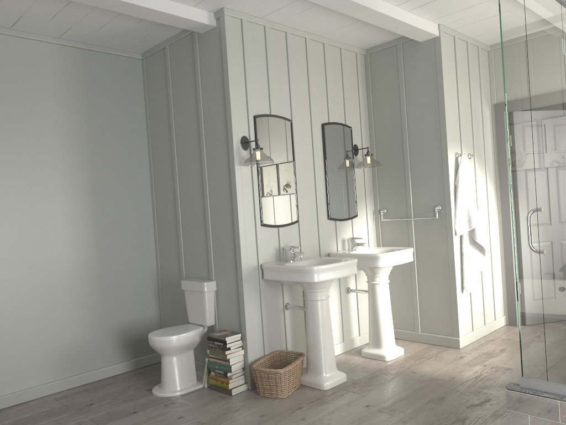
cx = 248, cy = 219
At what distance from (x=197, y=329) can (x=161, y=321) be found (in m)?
0.82

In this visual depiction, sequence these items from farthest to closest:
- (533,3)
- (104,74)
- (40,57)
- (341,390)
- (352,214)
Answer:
(352,214), (104,74), (40,57), (341,390), (533,3)

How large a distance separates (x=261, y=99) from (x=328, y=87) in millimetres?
846

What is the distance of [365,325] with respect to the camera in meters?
4.57

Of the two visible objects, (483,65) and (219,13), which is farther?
(483,65)

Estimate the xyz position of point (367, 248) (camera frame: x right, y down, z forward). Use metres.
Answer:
(1.08, 0.26, 4.44)

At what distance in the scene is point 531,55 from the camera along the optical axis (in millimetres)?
2012

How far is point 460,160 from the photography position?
4.35 metres

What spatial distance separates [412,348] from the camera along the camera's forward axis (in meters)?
4.30

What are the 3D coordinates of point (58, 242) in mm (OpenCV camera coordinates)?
(-1497, 177, 3848)

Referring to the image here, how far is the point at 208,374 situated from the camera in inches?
144

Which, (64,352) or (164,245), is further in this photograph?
(164,245)

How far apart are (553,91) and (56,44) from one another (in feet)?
11.4

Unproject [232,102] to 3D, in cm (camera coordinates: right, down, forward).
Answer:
(-12, -85, 355)

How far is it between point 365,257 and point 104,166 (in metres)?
2.29

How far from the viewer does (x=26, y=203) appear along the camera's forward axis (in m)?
3.70

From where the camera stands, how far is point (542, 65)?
1.98 meters

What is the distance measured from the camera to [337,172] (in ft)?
14.3

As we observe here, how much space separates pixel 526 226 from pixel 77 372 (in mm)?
3363

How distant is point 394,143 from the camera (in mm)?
4558

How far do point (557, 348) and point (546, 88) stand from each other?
1.06m

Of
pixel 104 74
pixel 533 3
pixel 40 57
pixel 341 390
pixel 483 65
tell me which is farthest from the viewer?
pixel 483 65

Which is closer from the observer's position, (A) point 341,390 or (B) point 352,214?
(A) point 341,390
